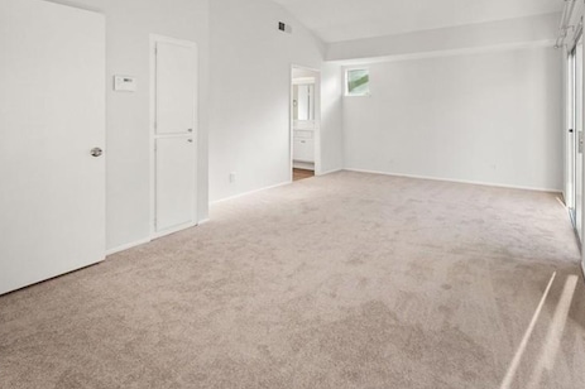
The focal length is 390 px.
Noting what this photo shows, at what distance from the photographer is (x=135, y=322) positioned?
2502 mm

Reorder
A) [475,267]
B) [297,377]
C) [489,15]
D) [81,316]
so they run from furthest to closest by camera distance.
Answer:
[489,15]
[475,267]
[81,316]
[297,377]

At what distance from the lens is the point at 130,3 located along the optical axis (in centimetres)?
366

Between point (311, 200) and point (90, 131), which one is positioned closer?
point (90, 131)

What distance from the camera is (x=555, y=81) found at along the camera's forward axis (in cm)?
584

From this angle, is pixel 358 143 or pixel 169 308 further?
pixel 358 143

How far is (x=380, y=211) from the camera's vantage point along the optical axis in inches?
199

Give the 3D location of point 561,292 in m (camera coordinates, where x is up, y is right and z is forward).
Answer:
(-0.70, 1.92, 2.62)

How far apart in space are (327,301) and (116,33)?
9.71ft

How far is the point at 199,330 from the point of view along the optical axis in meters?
2.38

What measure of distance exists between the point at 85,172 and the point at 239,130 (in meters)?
2.93

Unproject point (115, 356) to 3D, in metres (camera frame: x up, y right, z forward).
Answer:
(-0.83, -0.90, 2.15)

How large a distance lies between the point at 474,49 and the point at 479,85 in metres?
0.69

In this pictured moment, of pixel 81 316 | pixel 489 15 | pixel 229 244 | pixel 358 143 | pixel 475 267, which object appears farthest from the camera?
pixel 358 143

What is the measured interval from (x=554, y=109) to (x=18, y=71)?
6897 millimetres

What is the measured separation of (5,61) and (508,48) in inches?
260

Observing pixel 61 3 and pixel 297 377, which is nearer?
pixel 297 377

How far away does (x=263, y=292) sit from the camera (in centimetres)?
284

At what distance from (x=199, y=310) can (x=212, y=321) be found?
0.19 meters

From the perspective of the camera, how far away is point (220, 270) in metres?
3.27

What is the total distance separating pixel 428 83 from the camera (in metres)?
7.26

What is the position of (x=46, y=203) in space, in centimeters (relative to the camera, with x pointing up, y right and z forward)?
(-6, -183, 313)
